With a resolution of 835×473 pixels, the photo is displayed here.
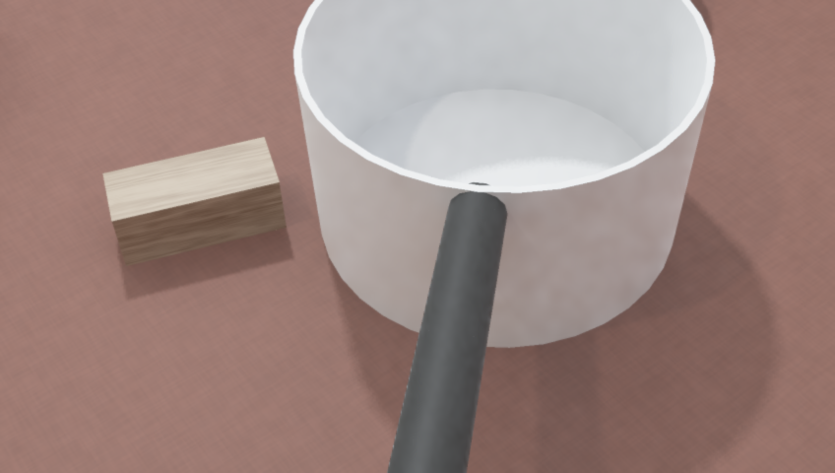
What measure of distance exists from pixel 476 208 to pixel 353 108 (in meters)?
0.16

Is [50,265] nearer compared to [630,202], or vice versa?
[630,202]

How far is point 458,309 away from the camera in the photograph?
0.36 meters

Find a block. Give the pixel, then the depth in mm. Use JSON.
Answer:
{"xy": [194, 201], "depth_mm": 506}

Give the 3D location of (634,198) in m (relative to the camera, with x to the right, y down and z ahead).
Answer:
(0.082, -0.014, 0.437)

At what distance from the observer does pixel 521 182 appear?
1.788 feet

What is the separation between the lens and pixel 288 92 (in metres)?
0.60

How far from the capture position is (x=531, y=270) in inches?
17.62

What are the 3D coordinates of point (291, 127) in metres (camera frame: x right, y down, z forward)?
(-0.063, -0.055, 0.581)

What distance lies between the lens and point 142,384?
47.7cm

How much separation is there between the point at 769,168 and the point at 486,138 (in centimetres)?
13.6

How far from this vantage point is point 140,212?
0.50 metres

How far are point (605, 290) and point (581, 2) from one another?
147mm

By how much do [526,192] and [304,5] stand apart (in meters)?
0.28

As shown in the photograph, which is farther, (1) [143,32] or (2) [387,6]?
(1) [143,32]

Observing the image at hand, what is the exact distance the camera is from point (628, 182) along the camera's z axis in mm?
427

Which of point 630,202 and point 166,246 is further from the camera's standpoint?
point 166,246

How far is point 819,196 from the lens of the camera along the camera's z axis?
0.54 metres
